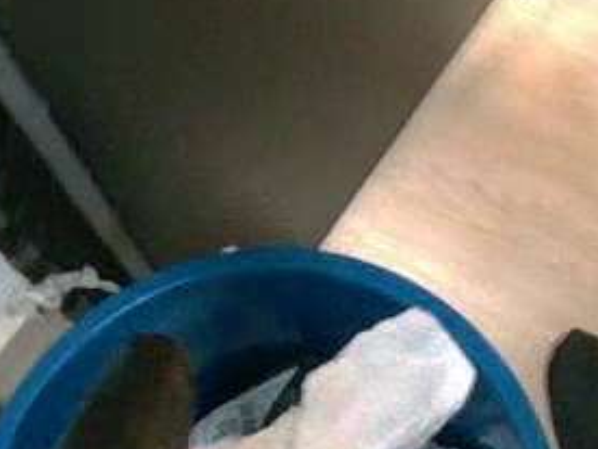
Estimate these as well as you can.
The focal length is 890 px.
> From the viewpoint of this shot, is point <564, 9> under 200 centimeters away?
yep
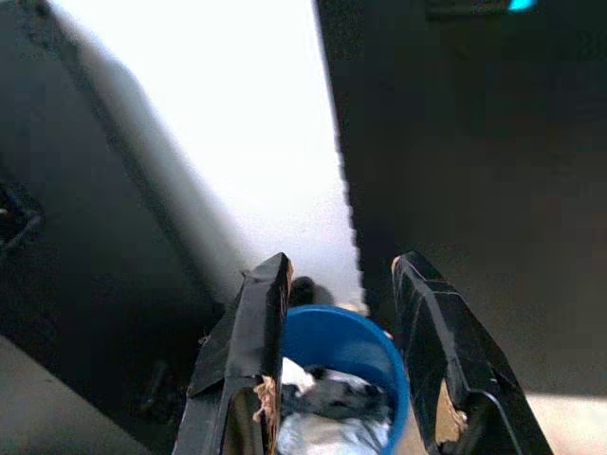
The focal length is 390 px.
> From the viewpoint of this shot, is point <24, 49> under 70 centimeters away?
yep
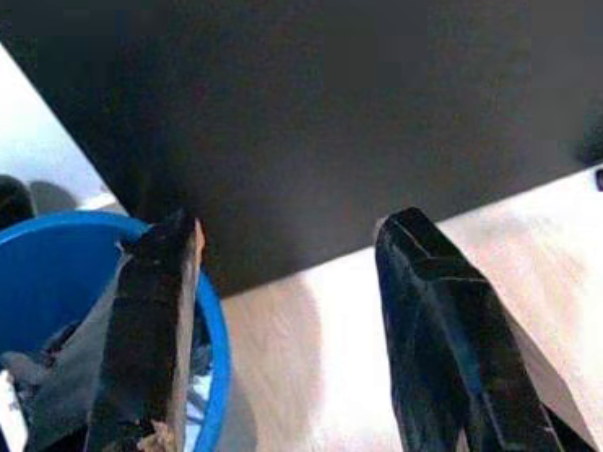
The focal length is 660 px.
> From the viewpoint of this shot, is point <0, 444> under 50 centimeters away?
nope
